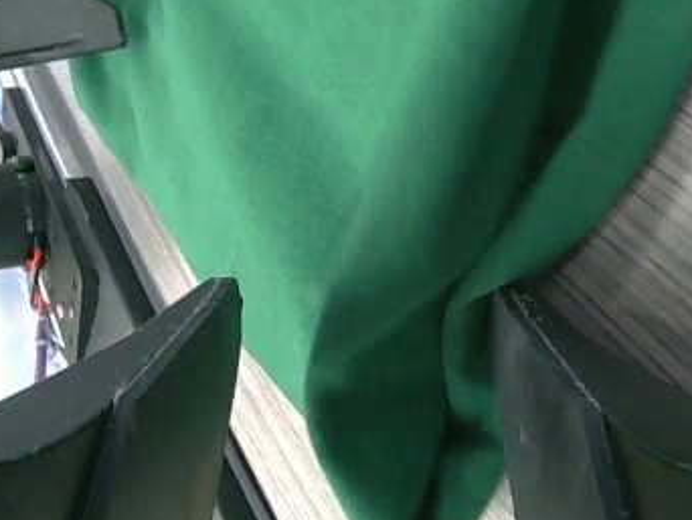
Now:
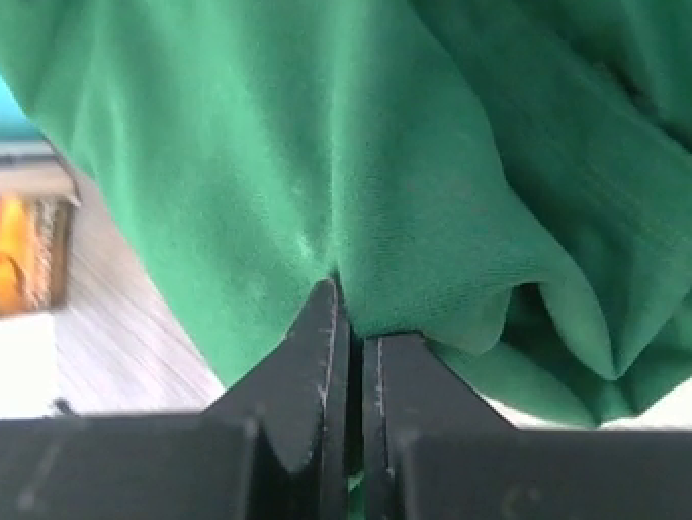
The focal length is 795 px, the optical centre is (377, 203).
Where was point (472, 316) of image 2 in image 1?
moved
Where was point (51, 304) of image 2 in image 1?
out of view
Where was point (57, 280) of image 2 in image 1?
out of view
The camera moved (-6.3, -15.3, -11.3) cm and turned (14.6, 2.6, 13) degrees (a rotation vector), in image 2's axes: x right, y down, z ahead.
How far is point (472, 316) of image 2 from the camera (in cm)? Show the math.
Same point in image 1: it moved, so can't triangulate
Estimated depth ≈ 13.0 cm
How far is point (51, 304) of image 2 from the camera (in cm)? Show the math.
Same point in image 1: out of view, so can't triangulate
Estimated depth ≈ 66.8 cm
